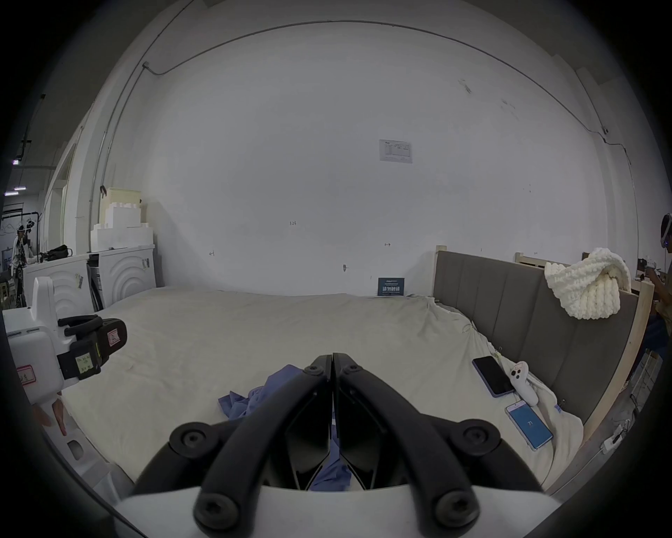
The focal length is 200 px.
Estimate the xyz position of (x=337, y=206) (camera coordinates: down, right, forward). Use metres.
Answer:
(-0.400, 0.009, 1.219)

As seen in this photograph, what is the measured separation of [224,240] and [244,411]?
1.238 m

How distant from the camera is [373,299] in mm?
1145

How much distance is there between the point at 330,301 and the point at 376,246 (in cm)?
45.8

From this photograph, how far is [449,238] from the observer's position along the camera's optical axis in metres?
1.213

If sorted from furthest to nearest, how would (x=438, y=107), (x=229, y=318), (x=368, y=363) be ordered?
(x=438, y=107) → (x=229, y=318) → (x=368, y=363)

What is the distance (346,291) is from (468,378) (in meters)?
0.943

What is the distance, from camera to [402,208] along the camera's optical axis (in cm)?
120.3

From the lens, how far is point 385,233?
1.233 m

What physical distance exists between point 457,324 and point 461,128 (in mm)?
1434

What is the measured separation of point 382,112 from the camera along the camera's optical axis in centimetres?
109.3

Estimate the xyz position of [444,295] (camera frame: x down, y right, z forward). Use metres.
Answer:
(0.143, 0.602, 0.997)

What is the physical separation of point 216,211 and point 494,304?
1698mm

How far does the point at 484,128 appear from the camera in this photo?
104.3cm

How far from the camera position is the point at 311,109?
3.641 ft

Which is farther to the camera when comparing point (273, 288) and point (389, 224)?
point (273, 288)

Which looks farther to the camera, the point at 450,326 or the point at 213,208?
the point at 213,208

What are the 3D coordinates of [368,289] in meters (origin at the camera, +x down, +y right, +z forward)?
(0.128, 0.209, 1.289)

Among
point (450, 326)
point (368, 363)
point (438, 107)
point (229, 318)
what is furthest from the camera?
point (438, 107)

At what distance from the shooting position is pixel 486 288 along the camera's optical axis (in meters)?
0.626

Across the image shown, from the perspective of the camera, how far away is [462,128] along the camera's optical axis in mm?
1067

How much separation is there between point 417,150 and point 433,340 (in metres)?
1.199

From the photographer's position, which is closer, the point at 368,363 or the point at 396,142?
the point at 368,363
